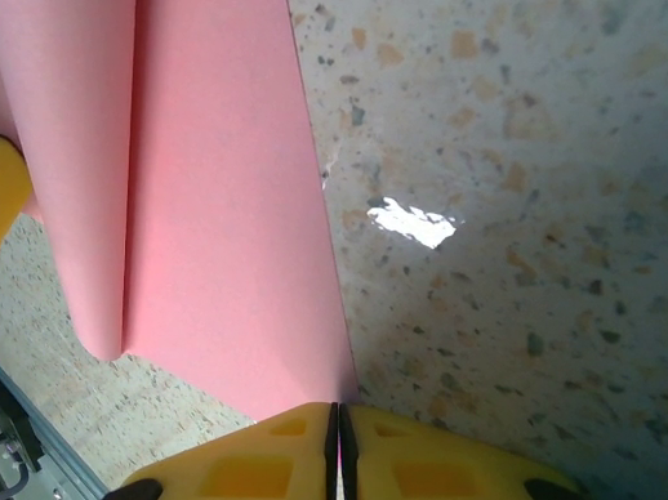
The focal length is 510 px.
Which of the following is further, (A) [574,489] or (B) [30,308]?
(B) [30,308]

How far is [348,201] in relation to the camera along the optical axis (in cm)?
7.1

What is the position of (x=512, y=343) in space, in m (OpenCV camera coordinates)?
(0.022, 0.012, 0.063)

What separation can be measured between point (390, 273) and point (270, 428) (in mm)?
31

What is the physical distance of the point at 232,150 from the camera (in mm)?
82

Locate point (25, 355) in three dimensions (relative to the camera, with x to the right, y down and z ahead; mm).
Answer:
(-173, 59, 281)

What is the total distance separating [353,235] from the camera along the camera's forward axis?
7.3cm

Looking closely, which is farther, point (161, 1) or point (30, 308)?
point (30, 308)

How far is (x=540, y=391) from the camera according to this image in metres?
0.063

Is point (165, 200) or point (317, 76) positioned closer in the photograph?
point (317, 76)

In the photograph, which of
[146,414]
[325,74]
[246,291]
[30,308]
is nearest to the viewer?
[325,74]

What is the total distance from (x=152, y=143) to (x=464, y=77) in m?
0.066

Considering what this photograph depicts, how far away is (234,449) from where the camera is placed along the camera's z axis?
0.071 metres

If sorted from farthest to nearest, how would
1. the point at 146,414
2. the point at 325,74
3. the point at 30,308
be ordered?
the point at 30,308 > the point at 146,414 > the point at 325,74

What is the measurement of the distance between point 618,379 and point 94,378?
7.73 inches

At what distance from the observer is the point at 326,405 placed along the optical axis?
0.086 meters

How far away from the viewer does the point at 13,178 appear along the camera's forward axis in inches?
4.58

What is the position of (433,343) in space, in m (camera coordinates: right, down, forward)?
(0.014, 0.013, 0.072)

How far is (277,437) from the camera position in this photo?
75 mm

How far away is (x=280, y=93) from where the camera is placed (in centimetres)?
7.0

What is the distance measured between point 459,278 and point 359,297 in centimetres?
1.9

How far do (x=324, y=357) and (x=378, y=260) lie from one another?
0.027 meters

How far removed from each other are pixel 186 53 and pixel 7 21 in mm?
26
